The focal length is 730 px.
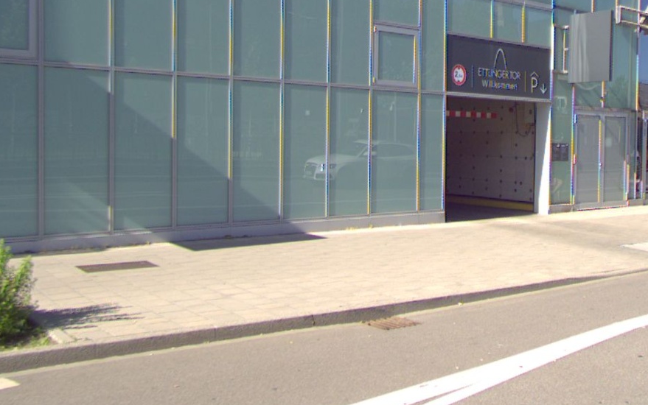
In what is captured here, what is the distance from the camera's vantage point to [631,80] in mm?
17795

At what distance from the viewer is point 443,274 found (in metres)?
9.12

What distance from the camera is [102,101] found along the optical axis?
10.8 metres

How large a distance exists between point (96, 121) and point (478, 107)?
427 inches

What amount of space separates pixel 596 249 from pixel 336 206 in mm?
4521

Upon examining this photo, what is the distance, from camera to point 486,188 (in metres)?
18.6

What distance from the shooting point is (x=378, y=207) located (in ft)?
44.5

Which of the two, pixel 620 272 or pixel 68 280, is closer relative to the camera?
pixel 68 280

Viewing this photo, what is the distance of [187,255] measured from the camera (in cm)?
1018

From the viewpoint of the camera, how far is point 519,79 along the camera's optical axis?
50.6ft

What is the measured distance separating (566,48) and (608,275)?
315 inches

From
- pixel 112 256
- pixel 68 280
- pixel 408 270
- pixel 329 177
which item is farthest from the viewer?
pixel 329 177

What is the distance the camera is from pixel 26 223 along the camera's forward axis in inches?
409

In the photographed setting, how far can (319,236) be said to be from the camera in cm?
1198

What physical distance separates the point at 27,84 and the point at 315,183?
474 cm

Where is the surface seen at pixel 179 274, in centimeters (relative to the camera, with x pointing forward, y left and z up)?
(894, 166, -80)

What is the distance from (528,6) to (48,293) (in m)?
11.6

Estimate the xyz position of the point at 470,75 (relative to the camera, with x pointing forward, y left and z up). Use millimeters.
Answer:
(14659, -3015, 2501)

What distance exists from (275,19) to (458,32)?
417 centimetres

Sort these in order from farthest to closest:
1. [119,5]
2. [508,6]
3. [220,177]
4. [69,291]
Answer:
[508,6] → [220,177] → [119,5] → [69,291]

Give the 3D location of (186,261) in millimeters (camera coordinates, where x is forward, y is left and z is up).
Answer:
(9702, 1718, -710)

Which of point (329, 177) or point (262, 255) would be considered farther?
point (329, 177)

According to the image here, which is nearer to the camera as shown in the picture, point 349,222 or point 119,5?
point 119,5
